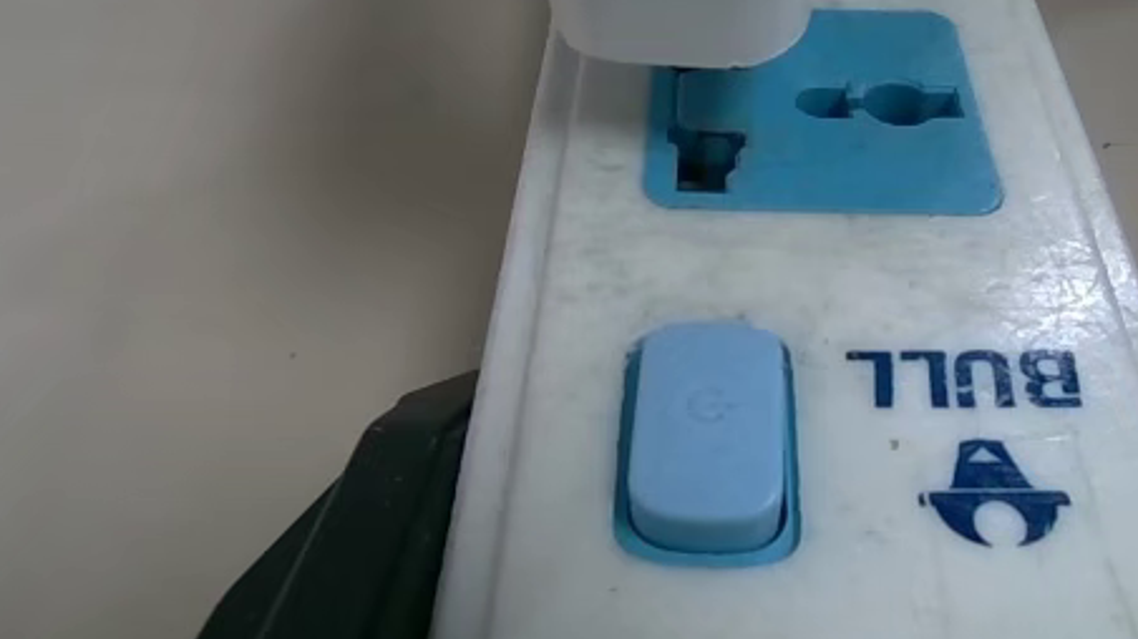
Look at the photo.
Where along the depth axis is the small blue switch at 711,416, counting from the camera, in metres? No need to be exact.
0.07 m
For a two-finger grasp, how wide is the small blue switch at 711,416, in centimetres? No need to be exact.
1 cm
